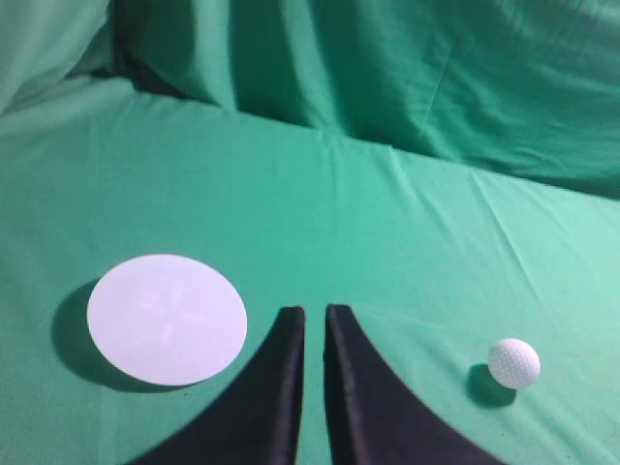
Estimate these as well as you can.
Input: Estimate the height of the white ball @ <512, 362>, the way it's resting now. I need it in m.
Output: 0.040
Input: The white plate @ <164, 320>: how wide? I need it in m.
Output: 0.116
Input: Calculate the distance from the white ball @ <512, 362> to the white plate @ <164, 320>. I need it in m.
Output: 0.276
